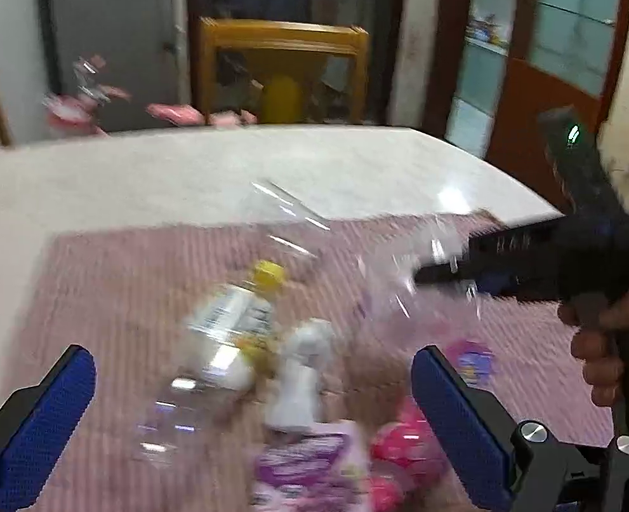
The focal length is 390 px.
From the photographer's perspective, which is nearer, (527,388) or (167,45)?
(527,388)

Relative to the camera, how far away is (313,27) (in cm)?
83.7

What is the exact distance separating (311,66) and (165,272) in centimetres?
70.6

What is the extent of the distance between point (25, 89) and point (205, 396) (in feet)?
5.33

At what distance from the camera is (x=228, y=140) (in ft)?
2.19

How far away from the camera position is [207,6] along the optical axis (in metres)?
2.08

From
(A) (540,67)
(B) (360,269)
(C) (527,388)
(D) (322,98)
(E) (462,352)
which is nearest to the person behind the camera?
(E) (462,352)

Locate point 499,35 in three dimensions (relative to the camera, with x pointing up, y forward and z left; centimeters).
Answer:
(197.0, 292.7, -181.1)

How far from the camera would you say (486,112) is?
3.39m

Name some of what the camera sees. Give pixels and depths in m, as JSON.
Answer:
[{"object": "purple printed carton", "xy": [308, 485], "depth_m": 0.208}, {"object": "yellow cap", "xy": [268, 276], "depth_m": 0.342}, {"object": "pink rounded package", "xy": [409, 437], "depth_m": 0.228}]

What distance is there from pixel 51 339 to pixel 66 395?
269 millimetres

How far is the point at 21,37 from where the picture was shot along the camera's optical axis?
1.06m

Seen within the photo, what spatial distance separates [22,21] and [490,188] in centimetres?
176.0

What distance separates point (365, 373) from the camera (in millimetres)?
321

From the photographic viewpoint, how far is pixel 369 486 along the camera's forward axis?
20.6cm

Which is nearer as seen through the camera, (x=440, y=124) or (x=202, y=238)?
(x=202, y=238)

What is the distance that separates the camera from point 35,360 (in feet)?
0.89

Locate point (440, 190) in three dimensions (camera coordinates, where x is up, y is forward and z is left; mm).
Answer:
(102, 607, -206)
